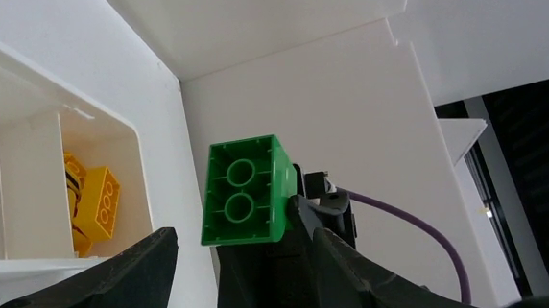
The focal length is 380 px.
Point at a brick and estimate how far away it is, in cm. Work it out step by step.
Location: (242, 190)
Endpoints: (249, 138), (249, 244)
Apparent size = 244 - 138 = 106 px
Physical size ~ 4.7 cm
Depth = focal length * physical size / apparent size = 380 * 4.7 / 106 = 16.8 cm
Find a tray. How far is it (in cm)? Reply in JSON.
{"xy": [28, 183], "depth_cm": 30.3}
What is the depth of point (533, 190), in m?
3.495
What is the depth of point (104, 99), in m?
0.525
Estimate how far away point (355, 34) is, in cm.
87.8
